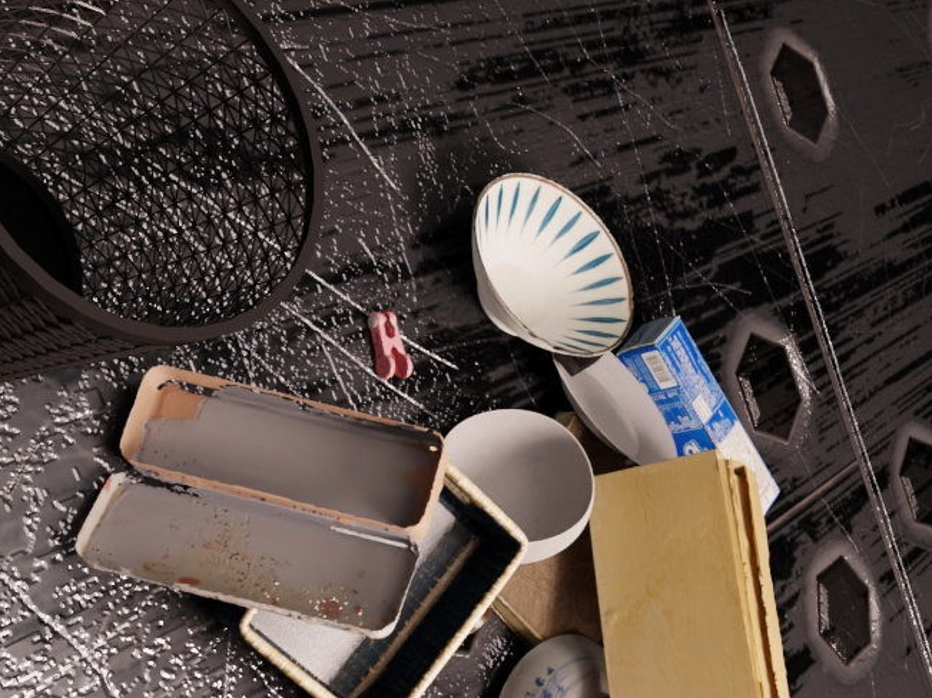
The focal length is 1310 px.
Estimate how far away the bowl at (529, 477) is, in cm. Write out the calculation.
Edges: (470, 416), (568, 547)
Actual size ≈ 13.5 cm
Size in the image = sqrt((568 - 470)^2 + (547 - 416)^2) = 164 px
Depth = focal length * actual size / size in the image = 1310 * 13.5 / 164 = 107.8 cm
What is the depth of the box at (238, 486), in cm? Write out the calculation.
Edges: (104, 484), (419, 559)
Actual size ≈ 21.3 cm
Size in the image = sqrt((419 - 104)^2 + (559 - 484)^2) = 324 px
Depth = focal length * actual size / size in the image = 1310 * 21.3 / 324 = 86.1 cm
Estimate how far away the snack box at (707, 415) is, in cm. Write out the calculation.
Edges: (646, 323), (764, 514)
Actual size ≈ 22.7 cm
Size in the image = sqrt((764 - 646)^2 + (514 - 323)^2) = 225 px
Depth = focal length * actual size / size in the image = 1310 * 22.7 / 225 = 132.2 cm
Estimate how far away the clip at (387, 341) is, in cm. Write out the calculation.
Edges: (384, 310), (394, 380)
Actual size ≈ 5.8 cm
Size in the image = sqrt((394 - 384)^2 + (380 - 310)^2) = 71 px
Depth = focal length * actual size / size in the image = 1310 * 5.8 / 71 = 107.0 cm
